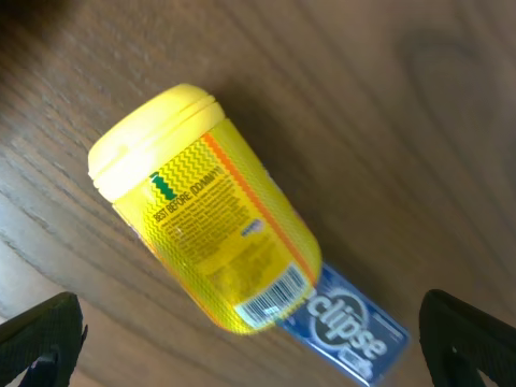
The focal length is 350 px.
Question: Need the left-right offset of the blue packet wrt the fingertips. Report lengths in cm. Roughly is fine.
Answer: Should be 5 centimeters to the right.

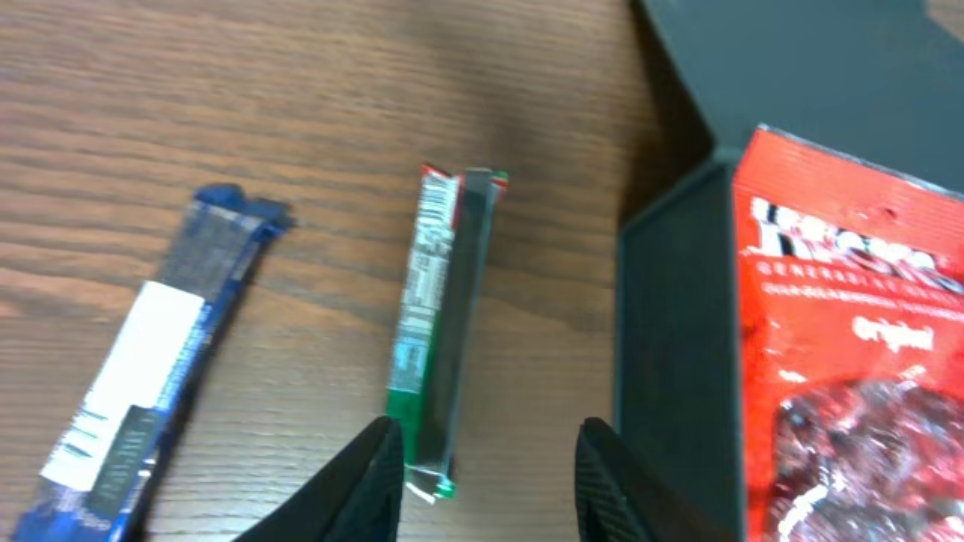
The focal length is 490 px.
Question: Need the left-right offset of the long snack bar packet located at (112,450) wrt the fingertips. Report lengths in cm. Roughly is fine.
Answer: Should be 13 centimeters to the left.

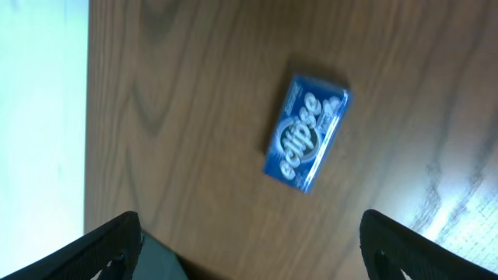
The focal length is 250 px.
Question: Need the left-right offset of the blue packet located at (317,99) wrt the fingertips. Report lengths in cm. Roughly is fine.
Answer: Should be 4 centimeters to the right.

